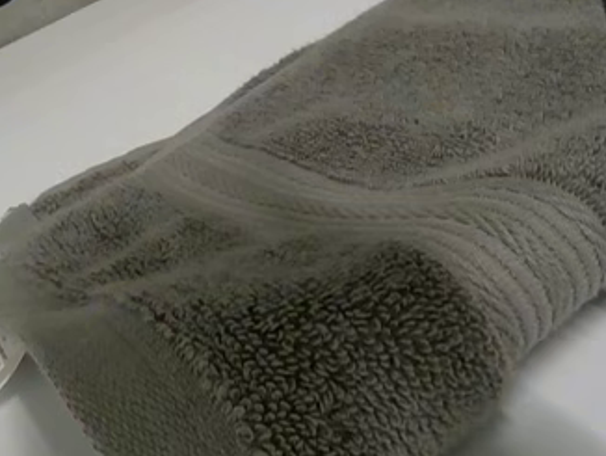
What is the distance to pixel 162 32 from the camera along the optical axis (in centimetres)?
49.0

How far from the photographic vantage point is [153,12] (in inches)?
21.36

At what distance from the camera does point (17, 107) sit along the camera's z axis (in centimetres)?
45.5

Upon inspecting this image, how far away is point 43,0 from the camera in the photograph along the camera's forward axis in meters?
0.62

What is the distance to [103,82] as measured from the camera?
439 millimetres

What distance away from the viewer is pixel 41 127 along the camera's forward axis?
40.8 centimetres

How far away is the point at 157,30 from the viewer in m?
0.49

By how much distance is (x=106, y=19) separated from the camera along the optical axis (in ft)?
1.88
